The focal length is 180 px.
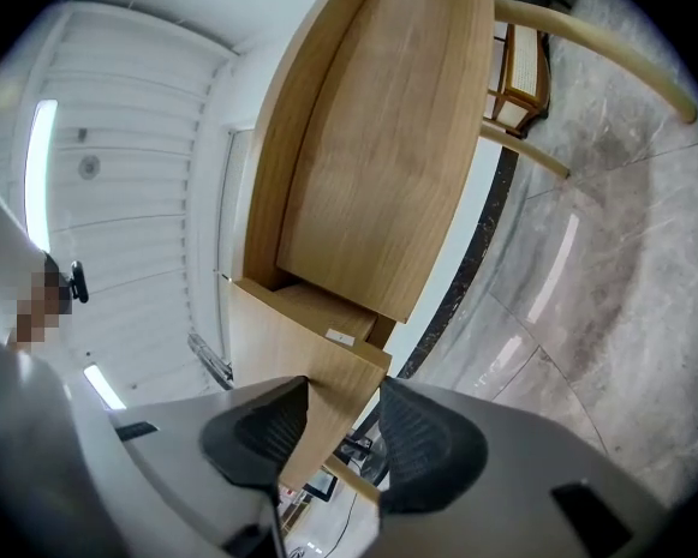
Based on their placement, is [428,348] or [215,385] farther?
[215,385]

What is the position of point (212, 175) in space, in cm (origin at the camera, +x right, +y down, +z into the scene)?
(-166.7, -129.8, 175.5)

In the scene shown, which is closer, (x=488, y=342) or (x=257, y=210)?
(x=257, y=210)

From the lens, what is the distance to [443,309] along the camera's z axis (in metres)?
1.070

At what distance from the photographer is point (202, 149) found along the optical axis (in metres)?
1.519

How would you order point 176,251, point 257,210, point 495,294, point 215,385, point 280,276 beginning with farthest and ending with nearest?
point 215,385 → point 176,251 → point 495,294 → point 280,276 → point 257,210

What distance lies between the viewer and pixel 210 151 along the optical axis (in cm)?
160.7

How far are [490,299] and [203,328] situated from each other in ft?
11.425

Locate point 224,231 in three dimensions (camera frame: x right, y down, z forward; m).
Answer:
(-1.595, -0.633, 2.027)

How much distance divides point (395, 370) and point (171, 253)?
2.979 meters

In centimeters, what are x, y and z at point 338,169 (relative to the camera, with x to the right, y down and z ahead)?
(-0.7, -7.9, 12.1)

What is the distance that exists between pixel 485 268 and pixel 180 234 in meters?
3.204

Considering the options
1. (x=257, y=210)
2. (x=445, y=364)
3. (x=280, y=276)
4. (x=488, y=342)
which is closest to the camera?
(x=257, y=210)

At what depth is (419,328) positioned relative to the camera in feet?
3.752

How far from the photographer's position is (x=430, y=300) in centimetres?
109.5

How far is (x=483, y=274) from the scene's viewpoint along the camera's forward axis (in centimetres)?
85.9

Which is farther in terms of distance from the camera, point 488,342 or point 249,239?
point 488,342

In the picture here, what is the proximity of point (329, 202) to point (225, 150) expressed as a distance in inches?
106.19

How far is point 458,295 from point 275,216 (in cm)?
115.6

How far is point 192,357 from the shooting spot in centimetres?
253.6

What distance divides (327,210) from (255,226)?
56 millimetres

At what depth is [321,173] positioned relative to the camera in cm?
12.6

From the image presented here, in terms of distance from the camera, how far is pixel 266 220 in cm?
13.3
